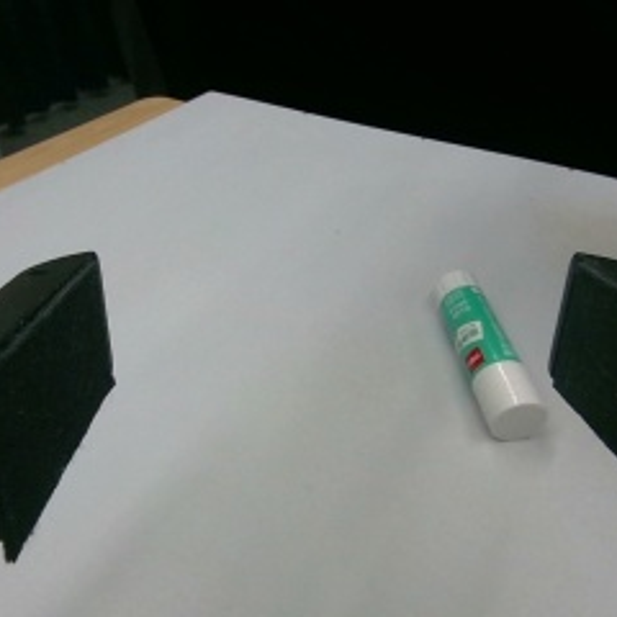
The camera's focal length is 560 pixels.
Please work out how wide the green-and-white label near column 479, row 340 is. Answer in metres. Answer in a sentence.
To fit around the green-and-white label near column 479, row 340, the fingers should spread 0.022 metres.
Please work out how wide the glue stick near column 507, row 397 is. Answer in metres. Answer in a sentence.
To fit around the glue stick near column 507, row 397, the fingers should spread 0.022 metres.
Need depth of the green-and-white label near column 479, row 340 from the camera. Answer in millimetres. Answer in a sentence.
The green-and-white label near column 479, row 340 sits 264 millimetres from the camera.
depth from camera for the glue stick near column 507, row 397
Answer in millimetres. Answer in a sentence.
The glue stick near column 507, row 397 lies at roughly 238 millimetres from the camera.
